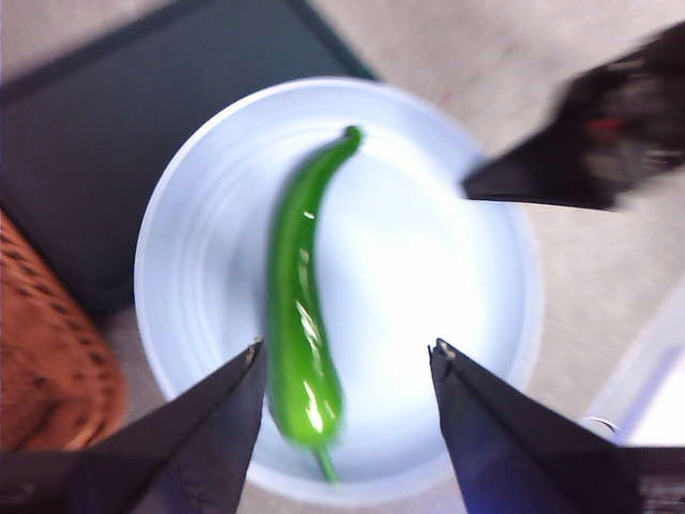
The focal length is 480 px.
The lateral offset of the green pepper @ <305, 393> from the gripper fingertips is 0.024 meters to the left.
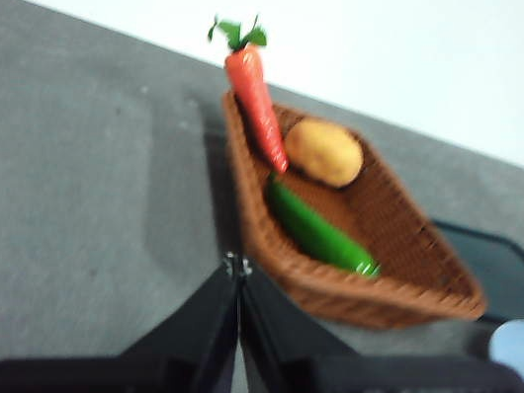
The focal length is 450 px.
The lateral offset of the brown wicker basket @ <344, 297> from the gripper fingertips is 0.074 meters to the right.
